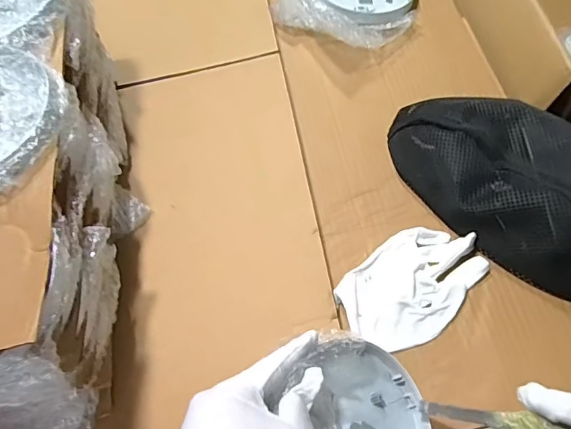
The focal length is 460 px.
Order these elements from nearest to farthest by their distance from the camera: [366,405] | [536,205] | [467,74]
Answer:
[366,405] → [536,205] → [467,74]

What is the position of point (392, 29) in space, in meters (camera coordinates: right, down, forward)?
(0.137, -0.229, 0.605)

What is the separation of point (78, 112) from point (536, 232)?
0.412 m

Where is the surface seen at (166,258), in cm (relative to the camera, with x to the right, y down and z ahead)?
(-11.5, 4.5, 45.2)

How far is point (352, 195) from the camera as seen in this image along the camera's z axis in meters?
0.495

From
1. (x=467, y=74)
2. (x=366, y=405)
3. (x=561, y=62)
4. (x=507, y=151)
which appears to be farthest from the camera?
(x=467, y=74)

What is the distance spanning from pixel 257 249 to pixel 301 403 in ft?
0.598

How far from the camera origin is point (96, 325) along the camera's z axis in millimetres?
365

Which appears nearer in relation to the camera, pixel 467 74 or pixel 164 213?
pixel 164 213

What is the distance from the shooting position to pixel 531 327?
0.402 metres

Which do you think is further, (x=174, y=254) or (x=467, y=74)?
(x=467, y=74)

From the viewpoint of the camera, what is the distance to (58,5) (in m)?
0.433

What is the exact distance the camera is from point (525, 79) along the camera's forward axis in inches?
21.19

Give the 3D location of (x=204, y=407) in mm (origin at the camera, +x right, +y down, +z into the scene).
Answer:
(-51, 123, 281)

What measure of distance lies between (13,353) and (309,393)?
7.37 inches

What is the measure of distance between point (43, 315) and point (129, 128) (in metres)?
0.299

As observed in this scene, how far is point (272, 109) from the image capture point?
1.722 ft

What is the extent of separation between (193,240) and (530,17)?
0.451 metres

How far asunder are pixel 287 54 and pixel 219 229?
270 millimetres

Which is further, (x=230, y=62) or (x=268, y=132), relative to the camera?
(x=230, y=62)

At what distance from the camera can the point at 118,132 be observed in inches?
19.91

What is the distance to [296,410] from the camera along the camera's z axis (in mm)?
288

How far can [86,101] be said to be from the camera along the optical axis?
1.479ft
